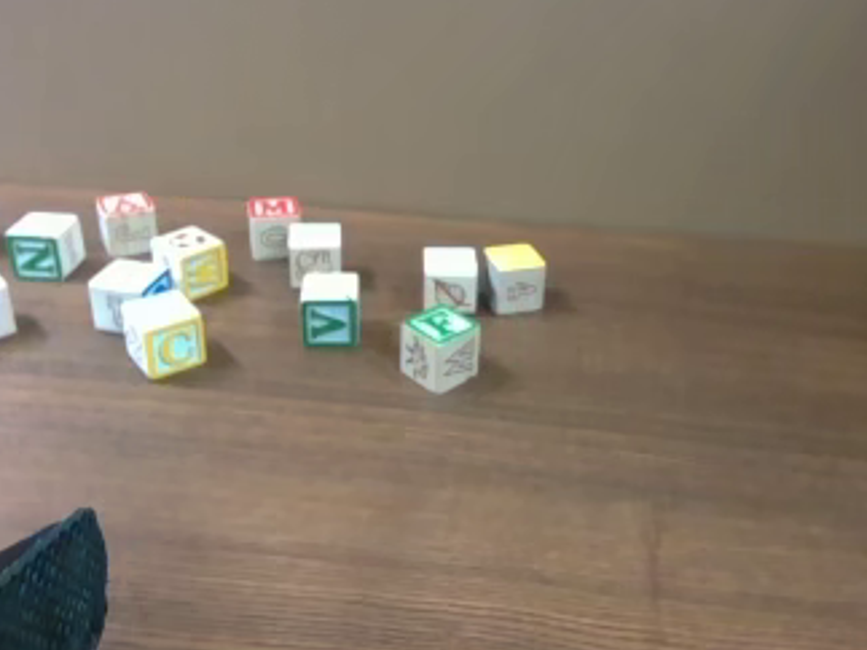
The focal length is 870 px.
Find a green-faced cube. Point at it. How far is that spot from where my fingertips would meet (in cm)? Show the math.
Where the fingertips would meet: pixel (523, 568), depth ≈ 9.5 cm
Green-faced cube: pixel (441, 331), depth ≈ 43.4 cm
Forward = object depth − fingertip depth = 43.4 − 9.5 = 33.9 cm
Right of the fingertips ≈ -4.1 cm
Down from the fingertips ≈ 0.7 cm
Distance = √(forward² + right² + down²) = √(33.9² + (-4.1)² + 0.7²) = 34.2 cm
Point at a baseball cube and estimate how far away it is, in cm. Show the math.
Location: (162, 318)
Edge pixels: (158, 297), (171, 373)
Apparent size = √((171 − 158)² + (373 − 297)²) = 77 px
True size ≈ 3.9 cm
Distance from the camera = focal length × true size ÷ apparent size = 870 × 3.9 ÷ 77 = 44.1 cm
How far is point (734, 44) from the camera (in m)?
0.586
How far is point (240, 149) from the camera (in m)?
0.625
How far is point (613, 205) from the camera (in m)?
0.639
